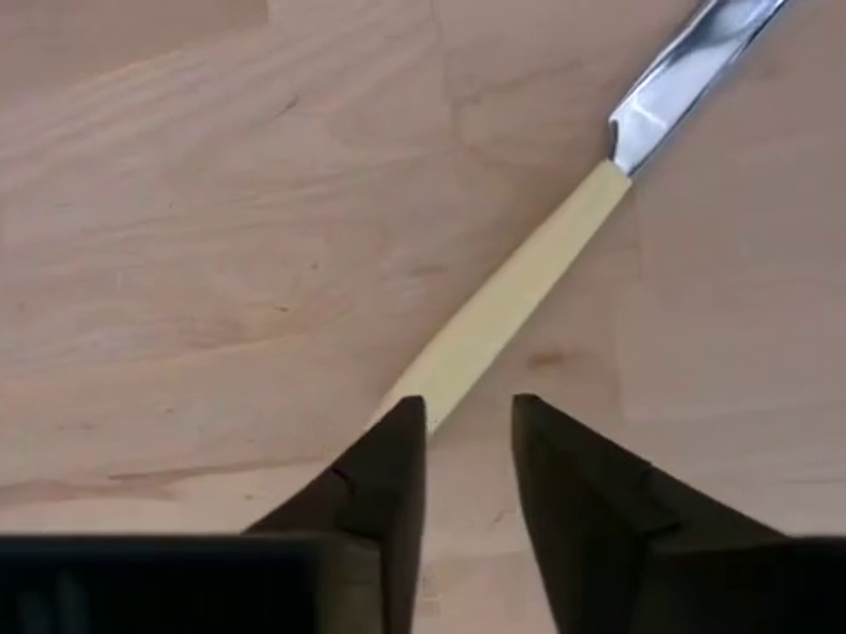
Were the silver blade exchanged with an item placed at the very middle of the picture, in which direction, left or right, would the item be carried? Format: JSON
Answer:
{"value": "right"}
On which side should I place a label so it sits over the silver blade, right or left? Format: JSON
Answer:
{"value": "right"}
